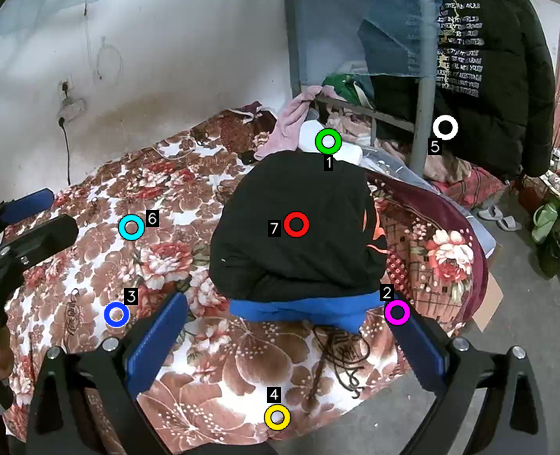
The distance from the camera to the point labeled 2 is ten centimetres.
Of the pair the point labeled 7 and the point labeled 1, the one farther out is the point labeled 1.
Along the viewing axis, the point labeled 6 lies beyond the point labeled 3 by twenty-six centimetres.
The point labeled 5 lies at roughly fifty-seven centimetres from the camera.
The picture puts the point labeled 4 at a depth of thirty centimetres.
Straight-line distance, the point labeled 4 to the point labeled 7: thirty-one centimetres.
